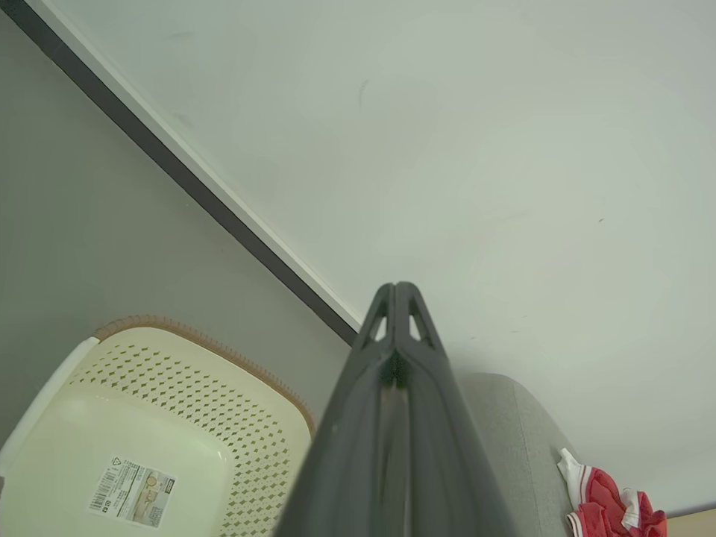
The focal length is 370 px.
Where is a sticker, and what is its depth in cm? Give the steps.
Pixel: (133, 491)
Endpoints: (98, 482), (166, 506)
Size in pixels = √((166 - 98)² + (506 - 482)²) = 72 px
Real size ≈ 7.7 cm
Distance from the camera = focal length · real size / size in pixels = 370 · 7.7 / 72 = 39.6 cm
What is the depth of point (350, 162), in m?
0.566
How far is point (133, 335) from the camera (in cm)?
34.7
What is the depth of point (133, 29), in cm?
46.3
